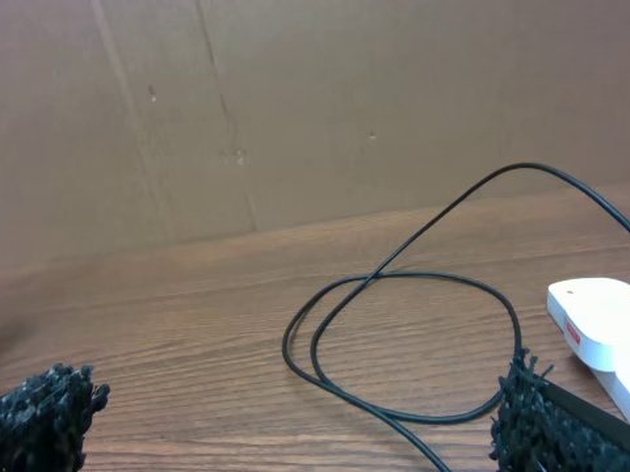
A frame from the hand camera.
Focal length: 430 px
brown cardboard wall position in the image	(276,118)
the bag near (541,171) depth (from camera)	can't see any bag
